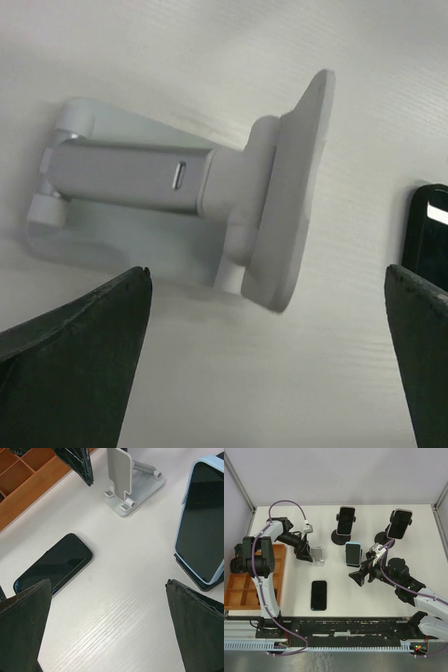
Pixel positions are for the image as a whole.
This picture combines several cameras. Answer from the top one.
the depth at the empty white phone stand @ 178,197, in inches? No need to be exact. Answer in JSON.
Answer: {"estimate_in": 5}
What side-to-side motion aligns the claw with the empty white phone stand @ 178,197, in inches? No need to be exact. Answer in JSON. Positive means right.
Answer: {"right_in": -1}
